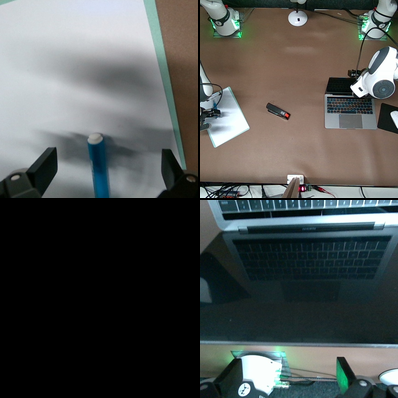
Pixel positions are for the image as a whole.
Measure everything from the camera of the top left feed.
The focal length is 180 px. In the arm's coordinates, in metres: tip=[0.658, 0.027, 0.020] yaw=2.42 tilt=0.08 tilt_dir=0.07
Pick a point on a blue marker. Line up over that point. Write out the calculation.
Blue marker: at (98, 168)
Going straight down, the gripper lands at: (113, 142)
Error right in the image ≈ -0.014 m
Error up in the image ≈ -0.025 m
Image right, in the arm's axes = (cos(yaw), sin(yaw)) = (cos(2.42), sin(2.42)) = (-0.751, 0.661)
Image up, in the arm's axes = (-sin(yaw), cos(yaw)) = (-0.661, -0.751)
Move = error right · image right + error up · image up = -0.014 · (-0.751, 0.661) + (-0.025) · (-0.661, -0.751) = (0.027, 0.010) m
New position = tip + move = (0.658, 0.027) + (0.027, 0.010) = (0.685, 0.037) m
Length of the move = √(0.027² + 0.010²) = 0.029 m
Already lined up (within 0.02 m)? 0.029 ≥ 0.02, so no
